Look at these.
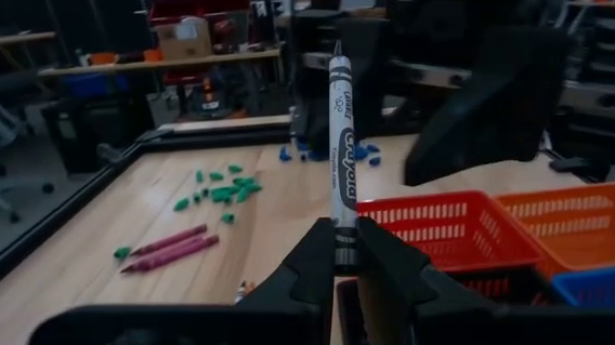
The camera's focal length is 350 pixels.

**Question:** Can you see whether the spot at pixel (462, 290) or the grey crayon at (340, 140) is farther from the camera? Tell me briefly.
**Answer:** The grey crayon at (340, 140) is farther.

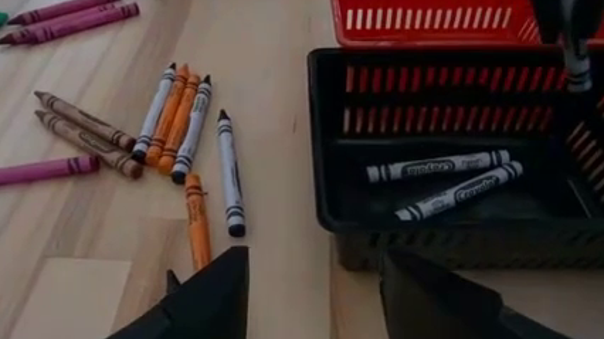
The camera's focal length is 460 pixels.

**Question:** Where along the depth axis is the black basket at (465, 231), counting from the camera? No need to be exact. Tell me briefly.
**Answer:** The camera is 170 mm from the black basket at (465, 231).

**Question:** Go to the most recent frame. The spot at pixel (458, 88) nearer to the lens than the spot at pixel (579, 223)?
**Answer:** No.

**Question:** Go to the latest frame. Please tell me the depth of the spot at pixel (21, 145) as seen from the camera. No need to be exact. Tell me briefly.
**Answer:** Maybe 266 mm.

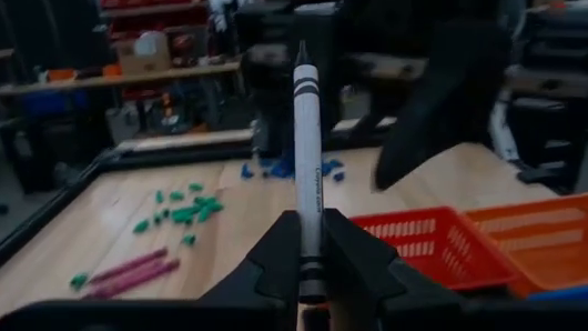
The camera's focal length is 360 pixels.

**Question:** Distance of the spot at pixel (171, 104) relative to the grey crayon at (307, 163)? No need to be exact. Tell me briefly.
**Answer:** Close to 2605 mm.

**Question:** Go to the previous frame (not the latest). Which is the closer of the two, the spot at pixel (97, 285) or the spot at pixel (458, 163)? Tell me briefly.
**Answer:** That would be the spot at pixel (97, 285).

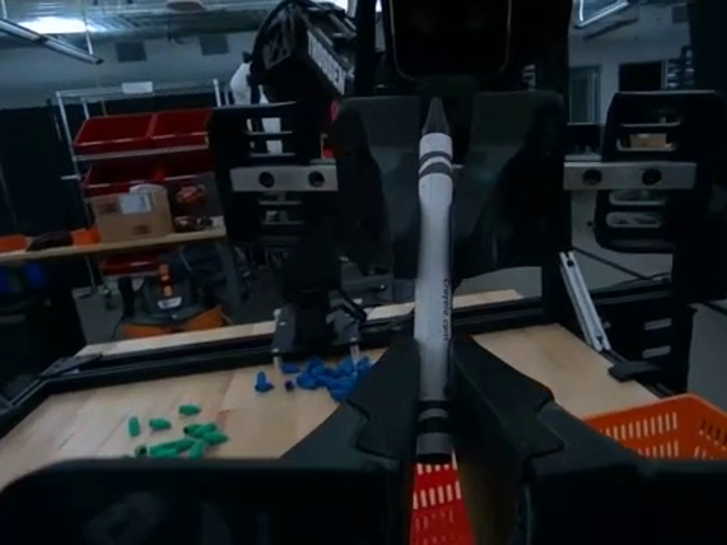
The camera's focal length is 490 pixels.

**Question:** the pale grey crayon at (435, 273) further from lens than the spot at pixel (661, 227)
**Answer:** No.

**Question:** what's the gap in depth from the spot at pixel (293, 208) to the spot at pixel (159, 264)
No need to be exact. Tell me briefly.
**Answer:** I'd say 2625 mm.

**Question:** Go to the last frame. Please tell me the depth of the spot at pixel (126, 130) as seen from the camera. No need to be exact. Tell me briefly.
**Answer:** Depth: 3613 mm.

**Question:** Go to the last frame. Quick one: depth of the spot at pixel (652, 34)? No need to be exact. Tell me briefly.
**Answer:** Around 4056 mm.

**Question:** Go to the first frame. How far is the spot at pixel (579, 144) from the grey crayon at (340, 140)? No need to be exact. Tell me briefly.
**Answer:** 124 mm or so.

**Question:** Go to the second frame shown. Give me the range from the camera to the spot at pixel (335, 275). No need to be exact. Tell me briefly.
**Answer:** 209 mm.

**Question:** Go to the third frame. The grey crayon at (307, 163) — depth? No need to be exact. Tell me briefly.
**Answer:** About 115 mm.

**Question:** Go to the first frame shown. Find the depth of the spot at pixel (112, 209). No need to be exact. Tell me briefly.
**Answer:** Roughly 522 mm.

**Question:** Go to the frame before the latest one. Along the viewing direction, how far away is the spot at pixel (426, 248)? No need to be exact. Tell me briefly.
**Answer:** It's 381 mm away.

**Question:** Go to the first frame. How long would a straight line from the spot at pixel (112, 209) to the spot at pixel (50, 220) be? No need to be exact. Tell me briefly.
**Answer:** 74 mm or so.

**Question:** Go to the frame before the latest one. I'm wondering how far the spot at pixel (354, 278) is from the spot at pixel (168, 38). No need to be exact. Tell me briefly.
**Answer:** That's roughly 2900 mm.

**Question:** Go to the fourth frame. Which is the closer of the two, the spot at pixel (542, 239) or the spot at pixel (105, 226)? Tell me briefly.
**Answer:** Pretty sure it's the spot at pixel (542, 239).

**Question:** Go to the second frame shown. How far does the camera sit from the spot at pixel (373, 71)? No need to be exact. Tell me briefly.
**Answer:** Around 242 mm.

